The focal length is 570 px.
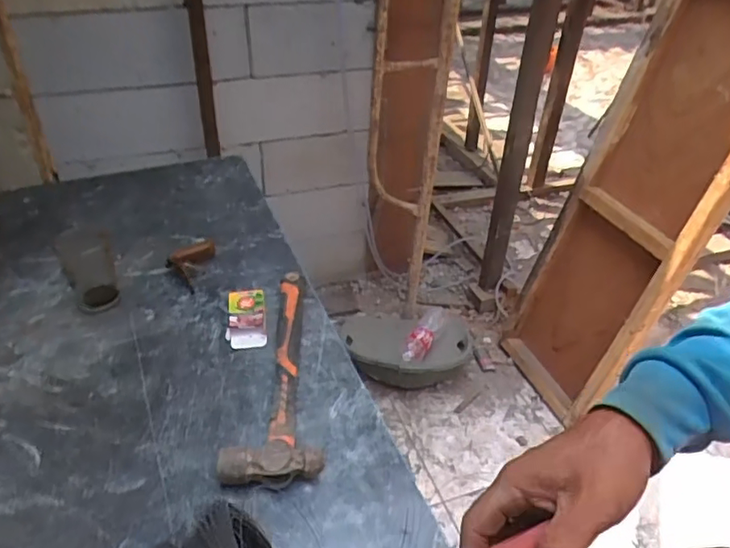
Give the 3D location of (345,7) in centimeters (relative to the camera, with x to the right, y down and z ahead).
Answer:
(-4.7, -63.9, 137.8)

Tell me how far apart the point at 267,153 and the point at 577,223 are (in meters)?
0.919

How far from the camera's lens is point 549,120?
268.6 cm

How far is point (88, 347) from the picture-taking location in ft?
2.647

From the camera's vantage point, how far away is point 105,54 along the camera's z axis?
1.424 m

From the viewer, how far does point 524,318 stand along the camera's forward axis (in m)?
1.832

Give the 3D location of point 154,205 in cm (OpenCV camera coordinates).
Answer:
(-39.7, -13.0, 108.2)

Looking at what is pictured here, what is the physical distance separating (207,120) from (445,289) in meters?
1.055

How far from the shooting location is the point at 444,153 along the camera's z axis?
2.746 metres

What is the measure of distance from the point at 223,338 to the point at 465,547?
54.3cm

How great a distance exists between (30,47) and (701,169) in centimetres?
167.4

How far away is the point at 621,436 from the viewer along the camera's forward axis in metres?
0.338

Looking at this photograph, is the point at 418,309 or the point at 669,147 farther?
the point at 418,309

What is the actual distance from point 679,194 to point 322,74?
0.954 meters

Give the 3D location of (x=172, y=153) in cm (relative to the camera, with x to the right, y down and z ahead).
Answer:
(-51.9, -32.6, 155.1)

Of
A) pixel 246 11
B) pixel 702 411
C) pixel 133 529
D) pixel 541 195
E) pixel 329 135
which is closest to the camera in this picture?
pixel 702 411

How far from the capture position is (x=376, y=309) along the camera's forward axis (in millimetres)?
2025

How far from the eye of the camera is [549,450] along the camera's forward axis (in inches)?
13.90

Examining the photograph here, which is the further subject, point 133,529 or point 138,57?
point 138,57

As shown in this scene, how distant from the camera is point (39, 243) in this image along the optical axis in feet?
3.268

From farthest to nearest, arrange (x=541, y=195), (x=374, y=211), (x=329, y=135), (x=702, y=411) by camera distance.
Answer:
(x=541, y=195)
(x=374, y=211)
(x=329, y=135)
(x=702, y=411)

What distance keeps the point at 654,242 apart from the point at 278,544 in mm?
1229
